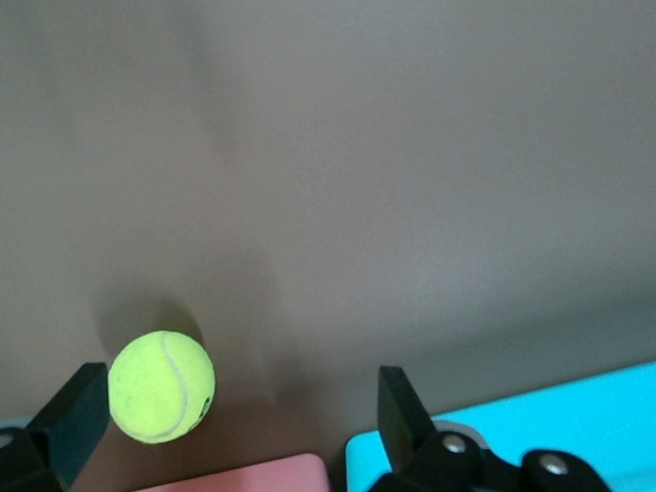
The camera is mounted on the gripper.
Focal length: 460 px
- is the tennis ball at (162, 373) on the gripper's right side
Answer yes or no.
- no
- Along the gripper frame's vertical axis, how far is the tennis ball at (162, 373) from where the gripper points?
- down by 1.7 inches
